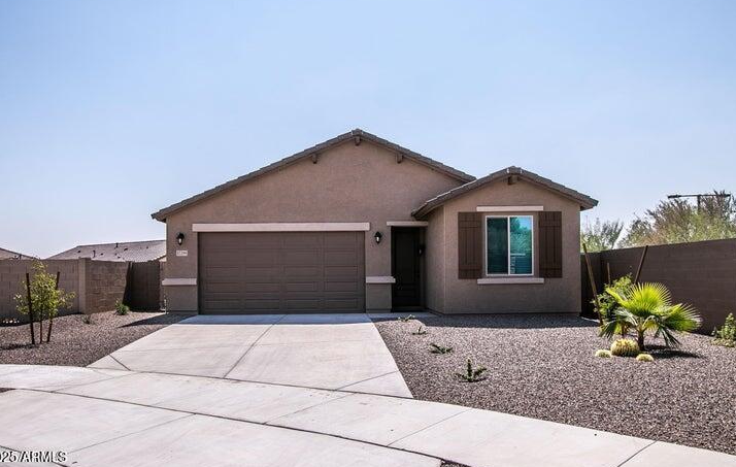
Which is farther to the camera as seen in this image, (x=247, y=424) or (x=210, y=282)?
(x=210, y=282)

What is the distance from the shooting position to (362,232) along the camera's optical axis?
17908 mm

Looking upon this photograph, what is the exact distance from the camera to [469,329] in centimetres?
1321

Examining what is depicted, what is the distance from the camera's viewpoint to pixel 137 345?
471 inches

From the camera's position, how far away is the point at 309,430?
6.21m

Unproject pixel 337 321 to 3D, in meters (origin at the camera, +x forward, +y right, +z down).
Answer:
(15.29, -0.72, 2.07)

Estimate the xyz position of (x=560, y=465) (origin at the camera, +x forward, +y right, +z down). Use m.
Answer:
(4.96, 1.47, 1.78)

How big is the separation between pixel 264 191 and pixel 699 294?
36.1 ft

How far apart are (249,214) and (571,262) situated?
8.56 metres

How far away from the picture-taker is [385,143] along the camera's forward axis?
1793cm

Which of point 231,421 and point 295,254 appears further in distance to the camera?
point 295,254

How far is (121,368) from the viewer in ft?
33.0

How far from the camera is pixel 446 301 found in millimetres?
15930

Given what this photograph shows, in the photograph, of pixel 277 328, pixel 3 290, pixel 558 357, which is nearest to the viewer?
pixel 558 357

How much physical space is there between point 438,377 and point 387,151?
10.7 m

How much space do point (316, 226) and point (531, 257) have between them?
18.9 ft

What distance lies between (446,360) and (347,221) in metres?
8.75

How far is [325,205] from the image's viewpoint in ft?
58.8

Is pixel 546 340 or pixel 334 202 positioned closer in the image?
pixel 546 340

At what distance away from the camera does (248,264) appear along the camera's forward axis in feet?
58.3

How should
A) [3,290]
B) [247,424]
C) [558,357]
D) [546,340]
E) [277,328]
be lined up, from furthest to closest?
[3,290] → [277,328] → [546,340] → [558,357] → [247,424]

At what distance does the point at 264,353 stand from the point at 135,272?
39.8 ft

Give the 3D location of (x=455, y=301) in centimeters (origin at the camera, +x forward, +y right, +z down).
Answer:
(1592, 214, 167)
